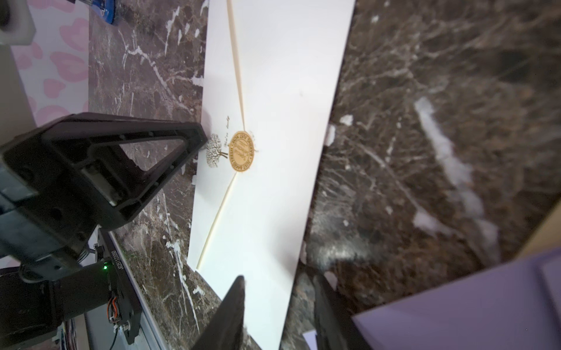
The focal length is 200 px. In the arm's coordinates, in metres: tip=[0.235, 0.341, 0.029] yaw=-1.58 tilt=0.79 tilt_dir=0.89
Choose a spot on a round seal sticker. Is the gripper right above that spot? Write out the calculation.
Round seal sticker: pixel (242, 151)
Spot straight below the gripper: (298, 273)
Error right in the picture: about -0.042 m
Error up in the picture: about 0.066 m
Picture right, in the arm's axes = (cos(yaw), sin(yaw)) = (cos(-1.58), sin(-1.58)) = (-0.009, -1.000)
Picture up, in the arm's axes = (-sin(yaw), cos(yaw)) = (1.000, -0.009)
Move = error right * picture right + error up * picture up = -0.042 * (-0.009, -1.000) + 0.066 * (1.000, -0.009) = (0.066, 0.041) m
Goal = tip + move = (0.235, 0.341) + (0.066, 0.041) = (0.301, 0.382) m
Length of the move = sqrt(0.066^2 + 0.041^2) = 0.078 m
Lined up (within 0.02 m)? 0.078 >= 0.02, so no
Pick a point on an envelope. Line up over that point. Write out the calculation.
Envelope: pixel (275, 44)
Spot straight below the gripper: (298, 273)
Error right in the picture: about -0.011 m
Error up in the picture: about 0.119 m
Picture right, in the arm's axes = (cos(yaw), sin(yaw)) = (cos(-1.58), sin(-1.58)) = (-0.009, -1.000)
Picture up, in the arm's axes = (-sin(yaw), cos(yaw)) = (1.000, -0.009)
Move = error right * picture right + error up * picture up = -0.011 * (-0.009, -1.000) + 0.119 * (1.000, -0.009) = (0.119, 0.010) m
Goal = tip + move = (0.235, 0.341) + (0.119, 0.010) = (0.354, 0.351) m
Length of the move = sqrt(0.119^2 + 0.010^2) = 0.119 m
Lined up before the move (within 0.02 m)? 0.119 >= 0.02, so no
